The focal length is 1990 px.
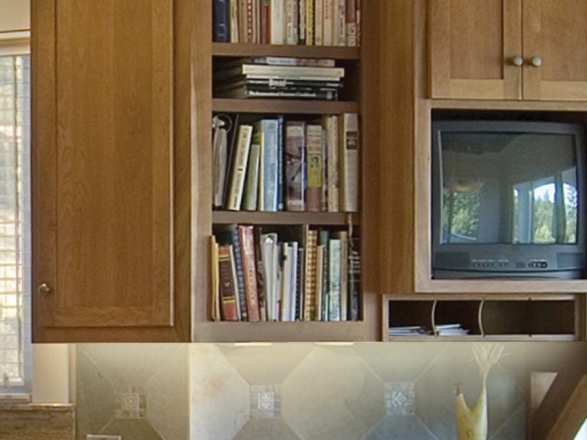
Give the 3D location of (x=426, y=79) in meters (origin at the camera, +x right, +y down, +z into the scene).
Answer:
(0.34, -0.36, 5.17)

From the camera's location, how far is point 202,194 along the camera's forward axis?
16.9ft

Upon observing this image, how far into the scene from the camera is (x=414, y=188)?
17.0 feet

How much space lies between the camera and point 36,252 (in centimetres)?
533

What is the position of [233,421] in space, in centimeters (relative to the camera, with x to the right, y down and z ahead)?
(-17, 55, 549)

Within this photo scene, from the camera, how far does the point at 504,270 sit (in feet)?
17.4

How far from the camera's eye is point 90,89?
17.2 feet

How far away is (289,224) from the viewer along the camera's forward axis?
529cm

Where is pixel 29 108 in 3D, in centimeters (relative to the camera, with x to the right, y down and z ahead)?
(-75, -32, 562)

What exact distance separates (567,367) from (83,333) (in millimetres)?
1358

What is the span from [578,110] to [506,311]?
2.07 feet

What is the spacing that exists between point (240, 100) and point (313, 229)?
407 mm

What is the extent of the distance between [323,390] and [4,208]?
1.05 metres

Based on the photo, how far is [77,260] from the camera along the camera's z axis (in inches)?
208

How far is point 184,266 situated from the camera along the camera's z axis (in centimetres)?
515

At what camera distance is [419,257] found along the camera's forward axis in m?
5.20

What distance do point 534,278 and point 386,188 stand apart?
1.51 ft
